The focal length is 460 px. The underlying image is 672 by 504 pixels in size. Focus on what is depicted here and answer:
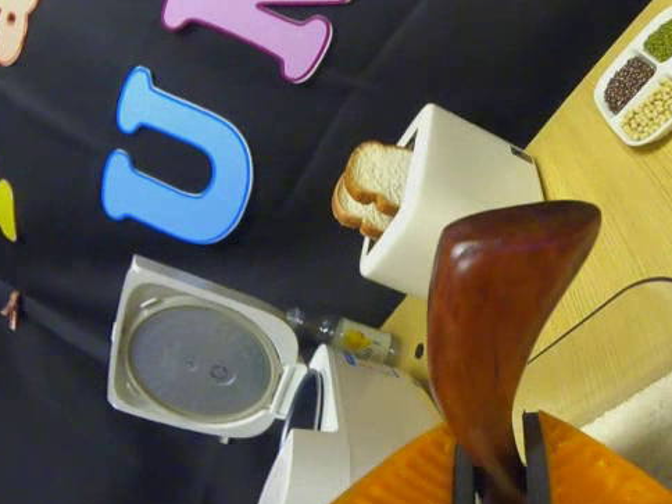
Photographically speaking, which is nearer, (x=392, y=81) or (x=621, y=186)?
(x=621, y=186)

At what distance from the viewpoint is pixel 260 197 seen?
80.4 centimetres

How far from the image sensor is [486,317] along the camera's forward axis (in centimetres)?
8.5

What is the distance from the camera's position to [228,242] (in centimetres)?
85.2

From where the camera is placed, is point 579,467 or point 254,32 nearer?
point 579,467

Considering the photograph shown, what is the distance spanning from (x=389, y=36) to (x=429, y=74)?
0.294 feet

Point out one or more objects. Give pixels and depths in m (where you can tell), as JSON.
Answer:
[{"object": "rice cooker", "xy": [328, 420]}, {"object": "white toaster", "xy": [453, 190], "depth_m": 0.370}, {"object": "dark wooden spoon", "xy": [494, 308], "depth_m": 0.084}]

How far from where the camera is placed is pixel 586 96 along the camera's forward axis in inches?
16.97

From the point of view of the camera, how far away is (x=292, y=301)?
0.89m

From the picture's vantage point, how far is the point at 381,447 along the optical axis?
1.005ft

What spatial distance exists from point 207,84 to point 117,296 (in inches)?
20.85

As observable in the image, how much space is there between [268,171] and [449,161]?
0.44m

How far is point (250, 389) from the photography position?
22.50 inches

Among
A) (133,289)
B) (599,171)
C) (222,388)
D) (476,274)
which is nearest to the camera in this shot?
(476,274)

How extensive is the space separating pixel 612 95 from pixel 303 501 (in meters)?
0.50

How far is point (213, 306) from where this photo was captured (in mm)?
521

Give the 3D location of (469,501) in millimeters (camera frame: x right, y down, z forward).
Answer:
(25, 68, 87)

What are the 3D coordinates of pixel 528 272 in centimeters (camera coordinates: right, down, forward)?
(3.7, 0.5, 8.0)
